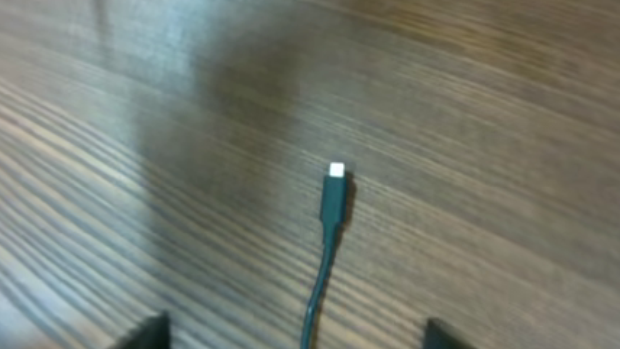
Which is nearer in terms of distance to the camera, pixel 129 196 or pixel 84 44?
pixel 129 196

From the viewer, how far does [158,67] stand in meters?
0.28

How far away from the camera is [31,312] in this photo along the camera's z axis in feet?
0.88

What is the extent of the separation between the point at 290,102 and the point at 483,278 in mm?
130

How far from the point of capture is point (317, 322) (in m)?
0.23

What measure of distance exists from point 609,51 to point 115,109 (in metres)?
0.27

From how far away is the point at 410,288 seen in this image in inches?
8.70

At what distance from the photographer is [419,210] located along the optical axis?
227 millimetres

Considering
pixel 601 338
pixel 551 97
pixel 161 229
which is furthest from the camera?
pixel 161 229

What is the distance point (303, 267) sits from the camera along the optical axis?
0.23 metres

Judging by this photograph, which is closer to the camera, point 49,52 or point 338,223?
point 338,223

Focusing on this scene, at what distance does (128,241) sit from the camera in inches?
10.28

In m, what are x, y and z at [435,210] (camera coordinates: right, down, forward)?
(0.059, 0.017, 0.225)

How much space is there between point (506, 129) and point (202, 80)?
165 millimetres

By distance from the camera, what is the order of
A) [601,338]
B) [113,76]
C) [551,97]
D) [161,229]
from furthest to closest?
1. [113,76]
2. [161,229]
3. [551,97]
4. [601,338]

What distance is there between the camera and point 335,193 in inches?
9.21

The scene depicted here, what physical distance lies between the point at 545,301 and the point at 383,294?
70 mm

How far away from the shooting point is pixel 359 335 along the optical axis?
22.2 cm

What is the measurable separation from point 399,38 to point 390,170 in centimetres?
7.0

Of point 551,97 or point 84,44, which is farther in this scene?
point 84,44

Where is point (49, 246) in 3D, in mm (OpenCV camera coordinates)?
(-154, 43, 273)

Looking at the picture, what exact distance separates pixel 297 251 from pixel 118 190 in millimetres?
114

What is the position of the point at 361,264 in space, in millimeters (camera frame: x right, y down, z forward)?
(25, 43, 229)
